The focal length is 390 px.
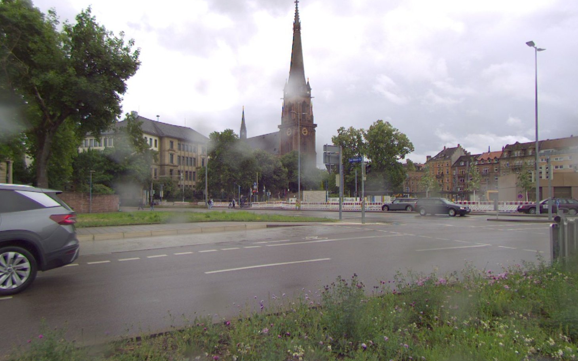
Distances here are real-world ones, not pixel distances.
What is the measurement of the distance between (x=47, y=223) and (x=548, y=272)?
7.87m

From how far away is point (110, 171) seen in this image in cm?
5511

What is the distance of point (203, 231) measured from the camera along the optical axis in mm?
15336

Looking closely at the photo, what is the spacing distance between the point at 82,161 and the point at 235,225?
49.0m

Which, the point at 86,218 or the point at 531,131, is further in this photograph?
the point at 531,131

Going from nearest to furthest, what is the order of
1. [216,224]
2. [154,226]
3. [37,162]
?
[154,226], [216,224], [37,162]

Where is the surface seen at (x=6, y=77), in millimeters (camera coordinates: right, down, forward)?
(-13154, -4625, 17183)

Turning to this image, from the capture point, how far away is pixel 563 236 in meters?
6.69

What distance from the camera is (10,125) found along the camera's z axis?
2810 centimetres

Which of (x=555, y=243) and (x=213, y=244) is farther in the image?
(x=213, y=244)

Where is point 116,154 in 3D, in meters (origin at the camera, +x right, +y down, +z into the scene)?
(-26.11, -3.71, 56.91)

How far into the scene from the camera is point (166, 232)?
47.2ft

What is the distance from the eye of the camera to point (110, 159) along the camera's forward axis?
55.0 metres

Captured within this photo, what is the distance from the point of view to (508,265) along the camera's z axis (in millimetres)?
6009

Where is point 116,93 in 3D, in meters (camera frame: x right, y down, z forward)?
(-8.34, -4.06, 18.23)

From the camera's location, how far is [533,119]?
31086 mm

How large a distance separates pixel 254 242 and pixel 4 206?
6686 millimetres

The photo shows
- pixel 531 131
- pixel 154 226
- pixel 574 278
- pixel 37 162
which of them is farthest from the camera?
pixel 531 131

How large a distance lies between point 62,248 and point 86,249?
0.35m

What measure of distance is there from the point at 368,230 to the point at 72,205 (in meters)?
10.6

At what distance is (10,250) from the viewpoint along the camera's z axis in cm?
544

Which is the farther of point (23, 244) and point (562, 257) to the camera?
point (562, 257)

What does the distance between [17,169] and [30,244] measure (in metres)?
73.6
